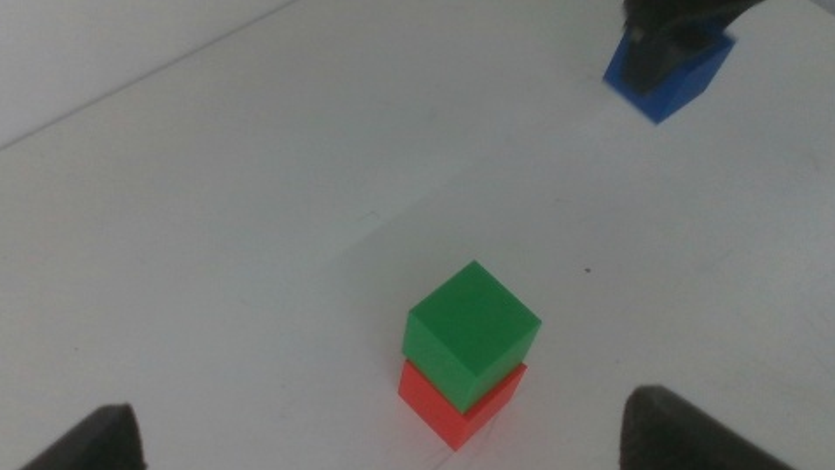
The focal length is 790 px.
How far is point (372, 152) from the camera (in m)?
0.614
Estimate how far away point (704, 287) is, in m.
0.542
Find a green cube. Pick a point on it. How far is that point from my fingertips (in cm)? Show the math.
Where the fingertips would meet: pixel (396, 450), depth ≈ 11.9 cm
Green cube: pixel (470, 325), depth ≈ 40.3 cm
Ahead = object depth - fingertip depth = 40.3 - 11.9 = 28.4 cm
Right of the fingertips ≈ 4.7 cm
Down from the fingertips ≈ 0.5 cm
Distance = sqrt(ahead^2 + right^2 + down^2) = sqrt(28.4^2 + 4.7^2 + 0.5^2) = 28.8 cm
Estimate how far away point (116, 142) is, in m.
0.621
